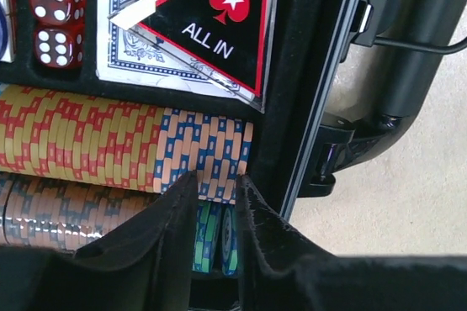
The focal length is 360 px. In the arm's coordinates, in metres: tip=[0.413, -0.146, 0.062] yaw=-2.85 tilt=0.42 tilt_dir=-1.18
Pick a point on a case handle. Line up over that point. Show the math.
Case handle: pixel (428, 17)
Where the gripper would land: (216, 177)
Gap right in the picture ~ 0.084 m
Gap up in the picture ~ 0.064 m
Picture right, in the arm's axes = (cos(yaw), sin(yaw)) = (cos(-2.85), sin(-2.85)) = (-0.958, -0.287)
Picture up, in the arm's axes = (-sin(yaw), cos(yaw)) = (0.287, -0.958)
Move = gap right * picture right + gap up * picture up = 0.084 * (-0.958, -0.287) + 0.064 * (0.287, -0.958) = (-0.062, -0.085) m
New position = tip + move = (0.413, -0.146) + (-0.062, -0.085) = (0.351, -0.231) m
Length of the move = sqrt((-0.062)**2 + (-0.085)**2) = 0.105 m
Lined up before moving (within 0.02 m)? 0.105 >= 0.02, so no
